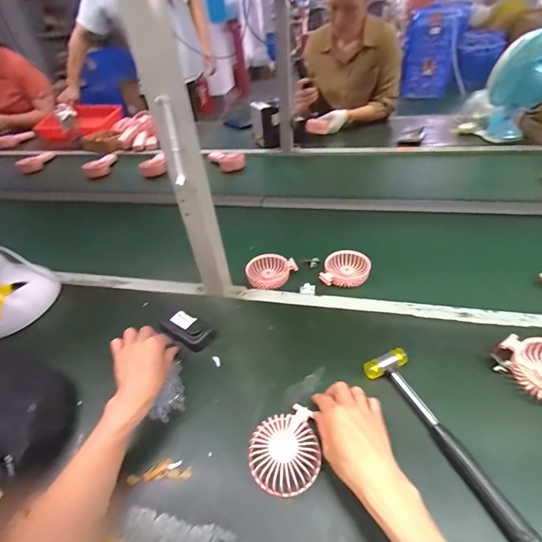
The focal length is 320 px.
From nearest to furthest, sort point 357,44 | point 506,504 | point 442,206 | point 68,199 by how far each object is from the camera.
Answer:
point 506,504
point 442,206
point 68,199
point 357,44

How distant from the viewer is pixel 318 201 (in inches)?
36.60

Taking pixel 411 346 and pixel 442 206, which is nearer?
pixel 411 346

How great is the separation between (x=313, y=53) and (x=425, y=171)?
0.663m

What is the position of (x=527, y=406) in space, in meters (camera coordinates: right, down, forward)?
(0.338, 0.178, 0.427)

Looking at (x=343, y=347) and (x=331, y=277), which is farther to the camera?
(x=331, y=277)

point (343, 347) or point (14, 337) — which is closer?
point (343, 347)

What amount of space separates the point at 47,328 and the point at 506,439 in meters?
0.792

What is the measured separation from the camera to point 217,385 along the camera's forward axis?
0.497 metres

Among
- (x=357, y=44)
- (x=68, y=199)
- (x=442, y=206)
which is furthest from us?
(x=357, y=44)

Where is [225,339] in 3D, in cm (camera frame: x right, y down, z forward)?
(-7.8, 11.6, 55.4)

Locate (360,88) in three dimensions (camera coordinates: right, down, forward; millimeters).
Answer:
(378, -770, 1371)

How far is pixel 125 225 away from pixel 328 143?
0.821 metres

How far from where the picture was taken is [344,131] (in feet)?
4.309

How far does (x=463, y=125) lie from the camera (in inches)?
46.43

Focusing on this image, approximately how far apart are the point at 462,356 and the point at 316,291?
265 millimetres

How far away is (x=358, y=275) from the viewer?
0.648m

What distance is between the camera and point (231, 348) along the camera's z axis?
0.541m

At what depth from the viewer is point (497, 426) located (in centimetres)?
42.3

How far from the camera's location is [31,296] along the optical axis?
63.9cm

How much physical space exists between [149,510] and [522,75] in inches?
54.16

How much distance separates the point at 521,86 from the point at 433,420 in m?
1.100

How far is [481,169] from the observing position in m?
1.146
